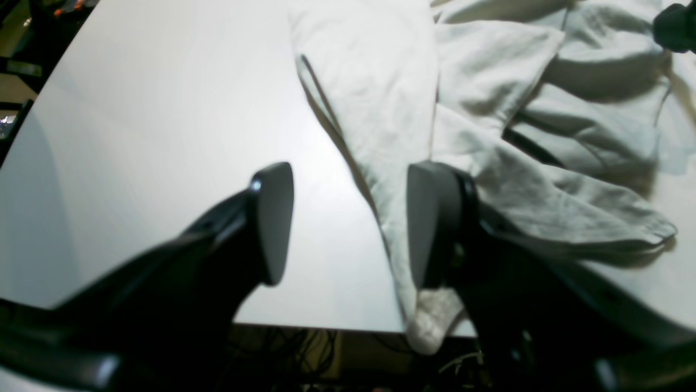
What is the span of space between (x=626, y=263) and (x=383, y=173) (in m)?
0.162

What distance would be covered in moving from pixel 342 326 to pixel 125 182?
0.231 m

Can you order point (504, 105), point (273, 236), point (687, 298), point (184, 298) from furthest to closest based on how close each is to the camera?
1. point (504, 105)
2. point (687, 298)
3. point (273, 236)
4. point (184, 298)

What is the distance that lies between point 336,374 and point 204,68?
72.7 centimetres

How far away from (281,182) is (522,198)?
0.170 m

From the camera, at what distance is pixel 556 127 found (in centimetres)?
22.1

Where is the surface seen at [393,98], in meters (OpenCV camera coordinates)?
(0.035, -0.087, 0.256)

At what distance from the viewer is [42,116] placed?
1.036 feet

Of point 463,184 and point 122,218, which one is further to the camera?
point 122,218

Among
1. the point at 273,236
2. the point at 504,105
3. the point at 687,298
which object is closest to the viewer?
the point at 273,236

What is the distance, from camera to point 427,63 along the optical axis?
266 mm

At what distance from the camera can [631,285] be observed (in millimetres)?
175

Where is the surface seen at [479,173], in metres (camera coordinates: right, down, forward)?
(0.085, -0.017, 0.200)

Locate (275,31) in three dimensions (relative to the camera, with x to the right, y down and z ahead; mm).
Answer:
(-86, -184, 323)

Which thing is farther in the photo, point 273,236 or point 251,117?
point 251,117

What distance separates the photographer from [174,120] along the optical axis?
28.6 centimetres

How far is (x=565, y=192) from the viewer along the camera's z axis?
199mm

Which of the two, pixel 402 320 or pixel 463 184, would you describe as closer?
pixel 463 184

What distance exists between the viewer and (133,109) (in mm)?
301

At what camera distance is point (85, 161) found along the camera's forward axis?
278 mm

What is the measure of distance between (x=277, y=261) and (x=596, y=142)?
23.3 centimetres

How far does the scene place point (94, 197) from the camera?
259mm

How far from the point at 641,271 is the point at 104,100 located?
486mm
